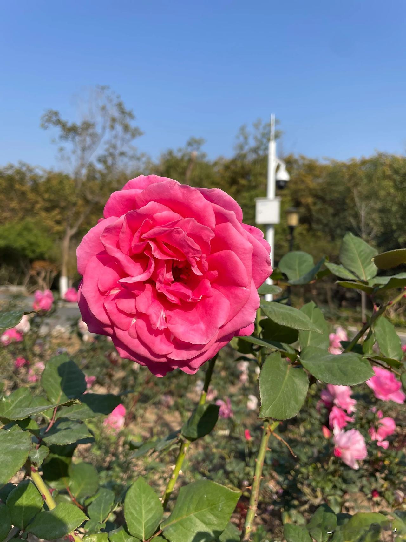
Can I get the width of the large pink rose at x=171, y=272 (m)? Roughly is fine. around 0.11 m
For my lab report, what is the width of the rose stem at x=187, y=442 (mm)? around 4 mm
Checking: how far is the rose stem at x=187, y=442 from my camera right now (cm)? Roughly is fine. around 31 cm
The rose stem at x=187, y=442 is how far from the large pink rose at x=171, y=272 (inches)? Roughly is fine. around 5 in
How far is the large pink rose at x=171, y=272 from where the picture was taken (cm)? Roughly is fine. around 28 cm
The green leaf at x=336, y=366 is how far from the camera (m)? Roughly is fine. around 0.28 m
